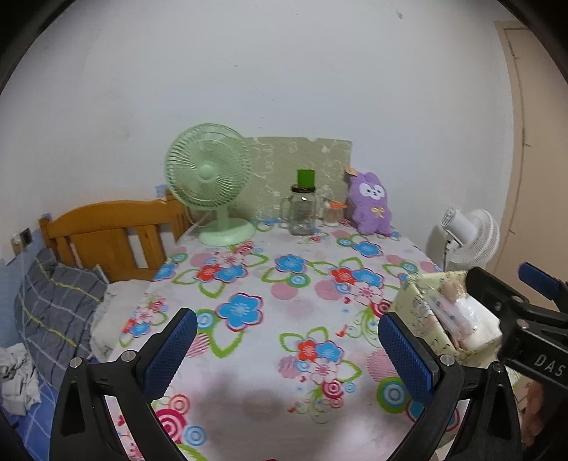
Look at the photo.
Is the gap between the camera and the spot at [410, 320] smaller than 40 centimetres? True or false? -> True.
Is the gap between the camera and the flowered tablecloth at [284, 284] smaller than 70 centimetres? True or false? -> True.
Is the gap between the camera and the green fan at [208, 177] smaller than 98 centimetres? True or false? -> True.
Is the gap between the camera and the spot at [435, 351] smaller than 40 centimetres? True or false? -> True.
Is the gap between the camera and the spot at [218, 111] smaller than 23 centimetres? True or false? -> False.
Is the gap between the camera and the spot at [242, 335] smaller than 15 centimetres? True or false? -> False.
